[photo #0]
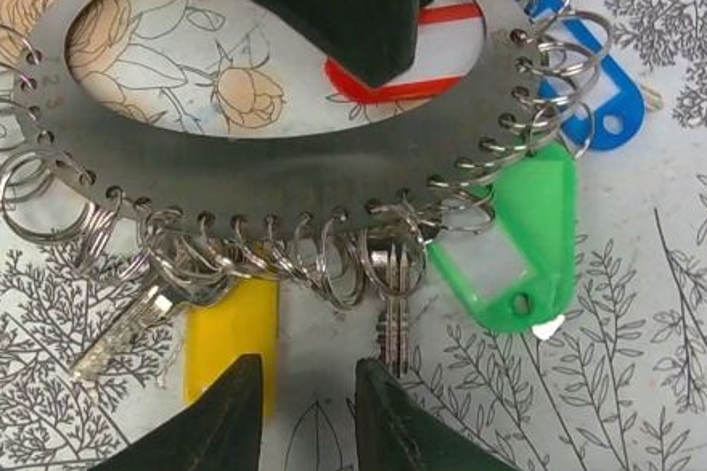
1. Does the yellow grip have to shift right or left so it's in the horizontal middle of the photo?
Right.
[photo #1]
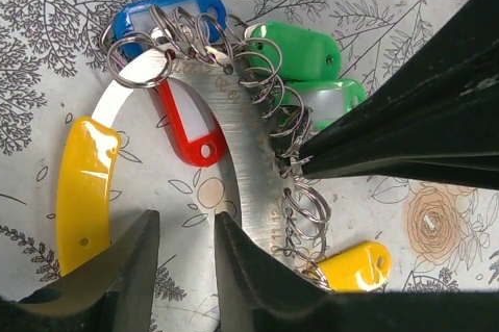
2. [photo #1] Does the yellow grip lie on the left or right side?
Left.
